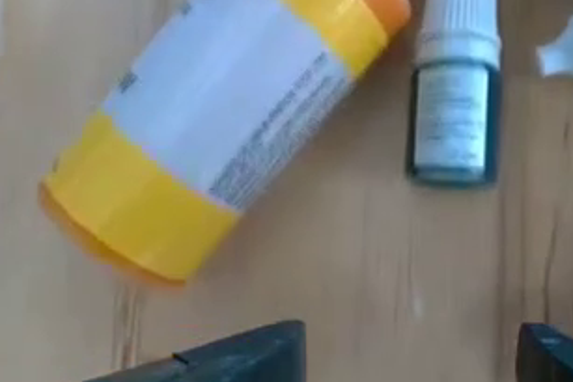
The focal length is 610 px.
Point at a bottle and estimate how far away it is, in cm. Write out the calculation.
Position in the image: (258, 56)
Endpoints: (184, 4), (321, 120)
Size in the image = sqrt((321 - 184)^2 + (120 - 4)^2) = 180 px
Actual size: about 3.3 cm
Depth = focal length * actual size / size in the image = 610 * 3.3 / 180 = 11.2 cm
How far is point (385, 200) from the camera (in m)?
0.138
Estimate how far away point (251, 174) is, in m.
0.115
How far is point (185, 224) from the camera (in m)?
0.114
